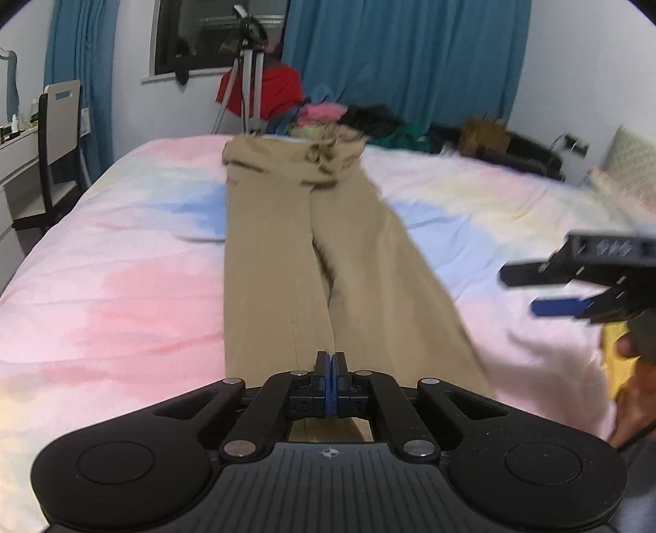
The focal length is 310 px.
Q: Between point (198, 310) and point (271, 232), how much farther out is the latter?
A: 2.5 inches
Q: Not the pixel distance, the real one: how far is point (198, 310) from point (271, 232)?
A: 4.4 inches
Q: how far away is point (127, 127) from the camera in this shot
A: 54.0 inches
Q: quick q: point (398, 282) farther from cam than point (219, 189)? Answer yes or no.
A: no
Q: Between point (517, 335) and point (361, 104), which is further from where the shot was taken?
A: point (361, 104)
Q: Find the real distance, not the image one, between point (517, 335) and point (219, 189).
A: 17.9 inches
